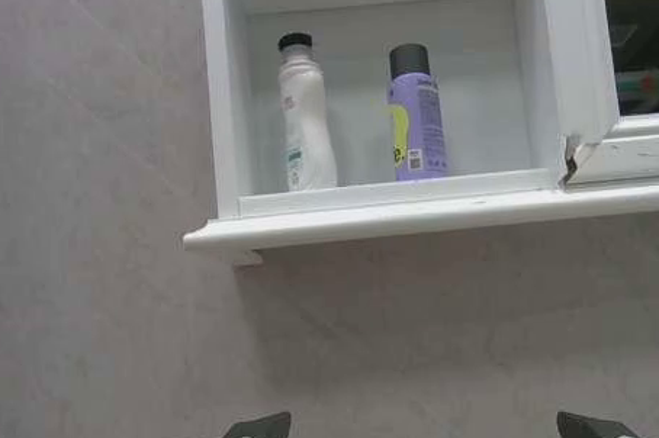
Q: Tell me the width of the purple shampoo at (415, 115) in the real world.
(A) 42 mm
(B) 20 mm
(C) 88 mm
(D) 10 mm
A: A
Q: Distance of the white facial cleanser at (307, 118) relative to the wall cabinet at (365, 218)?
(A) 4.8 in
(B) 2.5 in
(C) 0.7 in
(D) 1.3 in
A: A
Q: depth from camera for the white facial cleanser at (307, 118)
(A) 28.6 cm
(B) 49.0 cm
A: B
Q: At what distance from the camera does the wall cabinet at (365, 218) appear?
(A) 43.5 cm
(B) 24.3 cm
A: A
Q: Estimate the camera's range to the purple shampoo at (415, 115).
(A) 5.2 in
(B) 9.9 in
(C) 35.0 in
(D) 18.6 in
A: D
